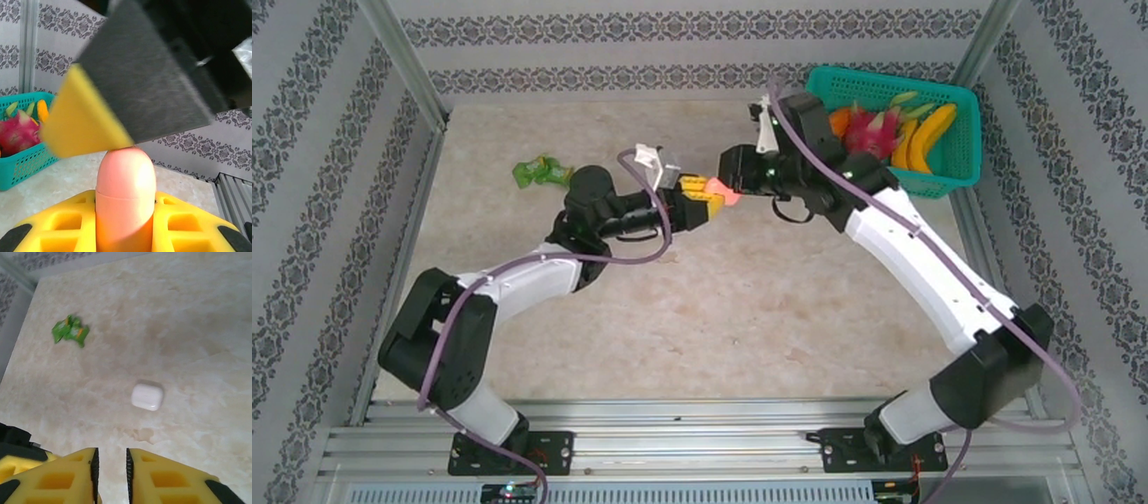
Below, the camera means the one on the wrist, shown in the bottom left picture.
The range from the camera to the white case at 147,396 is 38.0 centimeters.
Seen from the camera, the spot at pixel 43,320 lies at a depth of 63.2 centimeters.
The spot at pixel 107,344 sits 48.6 centimeters from the camera.
